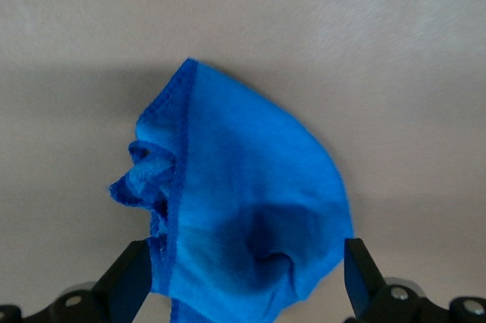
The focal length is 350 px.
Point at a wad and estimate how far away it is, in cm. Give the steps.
Pixel: (241, 237)
Edges: (135, 130), (309, 294)
Apparent size = sqrt((309 - 135)^2 + (294 - 130)^2) = 239 px
Actual size: about 13.5 cm
Depth = focal length * actual size / apparent size = 350 * 13.5 / 239 = 19.8 cm
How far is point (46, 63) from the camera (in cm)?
20.0
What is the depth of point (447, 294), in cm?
22.6
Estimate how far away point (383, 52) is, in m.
0.197
